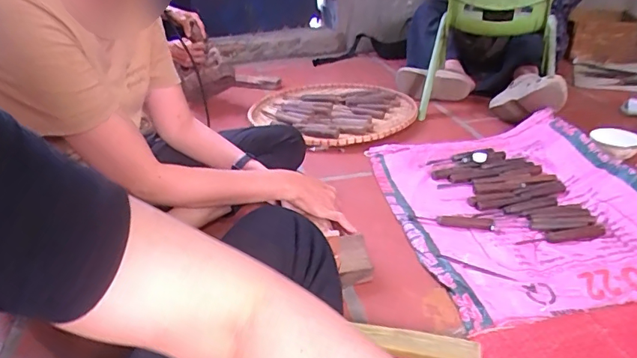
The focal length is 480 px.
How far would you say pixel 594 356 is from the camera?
625 millimetres

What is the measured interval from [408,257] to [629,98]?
0.918 meters

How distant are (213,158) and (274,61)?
99.1cm

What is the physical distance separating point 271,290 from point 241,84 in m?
1.333

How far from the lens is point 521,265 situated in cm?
80.2

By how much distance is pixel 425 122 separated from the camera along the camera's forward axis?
131.9 centimetres

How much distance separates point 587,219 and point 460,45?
829 mm

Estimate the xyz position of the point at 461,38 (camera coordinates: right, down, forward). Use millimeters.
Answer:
(448, -441, 1497)

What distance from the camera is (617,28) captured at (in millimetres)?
1592

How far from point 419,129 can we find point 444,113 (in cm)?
11.0

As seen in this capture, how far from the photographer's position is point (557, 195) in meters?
0.964

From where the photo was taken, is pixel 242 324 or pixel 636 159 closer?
pixel 242 324

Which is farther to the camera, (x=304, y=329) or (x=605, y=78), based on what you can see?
(x=605, y=78)

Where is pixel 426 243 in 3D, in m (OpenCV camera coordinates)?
(0.192, 0.116, 0.854)

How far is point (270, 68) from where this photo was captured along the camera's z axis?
5.846 feet

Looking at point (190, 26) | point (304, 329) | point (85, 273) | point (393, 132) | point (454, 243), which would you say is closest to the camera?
point (85, 273)

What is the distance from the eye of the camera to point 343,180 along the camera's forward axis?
3.602 feet

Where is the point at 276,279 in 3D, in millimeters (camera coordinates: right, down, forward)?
(-28, 68, 321)

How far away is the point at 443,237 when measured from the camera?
0.885m

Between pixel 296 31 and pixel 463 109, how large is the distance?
836 mm

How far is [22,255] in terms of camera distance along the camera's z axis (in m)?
0.218

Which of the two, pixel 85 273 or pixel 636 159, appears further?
pixel 636 159

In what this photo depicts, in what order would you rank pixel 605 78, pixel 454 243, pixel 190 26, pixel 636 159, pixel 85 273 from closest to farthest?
pixel 85 273
pixel 454 243
pixel 636 159
pixel 190 26
pixel 605 78
